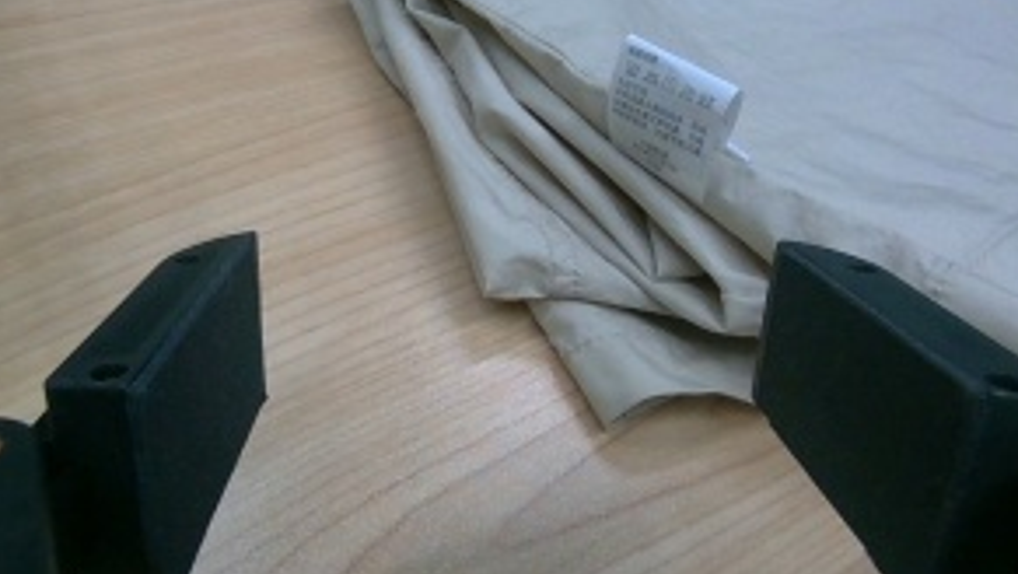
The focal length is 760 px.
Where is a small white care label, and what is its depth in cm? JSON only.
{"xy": [673, 106], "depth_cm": 14.3}
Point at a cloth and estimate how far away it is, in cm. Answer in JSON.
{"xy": [956, 127], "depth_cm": 18.8}
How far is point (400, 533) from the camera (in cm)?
12.6
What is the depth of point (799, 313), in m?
0.082
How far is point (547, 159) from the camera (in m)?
0.168
